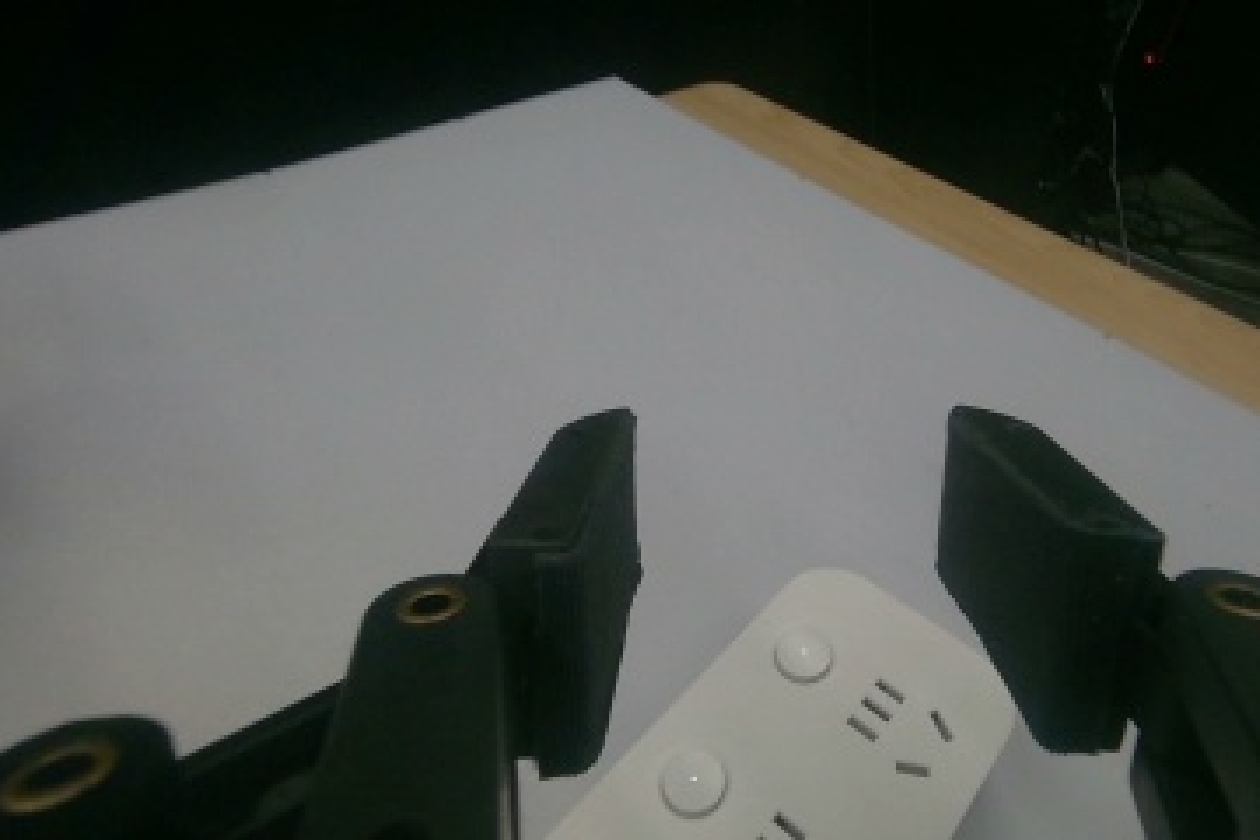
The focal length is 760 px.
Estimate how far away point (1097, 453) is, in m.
0.299
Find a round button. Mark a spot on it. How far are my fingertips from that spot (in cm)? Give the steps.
Where the fingertips would meet: at (768, 478), depth ≈ 11.2 cm
Round button: at (691, 778), depth ≈ 17.4 cm
Forward = object depth - fingertip depth = 17.4 - 11.2 = 6.2 cm
Right of the fingertips ≈ -1.3 cm
Down from the fingertips ≈ 7.4 cm
Total distance = √(forward² + right² + down²) = √(6.2² + (-1.3)² + 7.4²) = 9.7 cm
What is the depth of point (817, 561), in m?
0.259
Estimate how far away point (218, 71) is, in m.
0.473
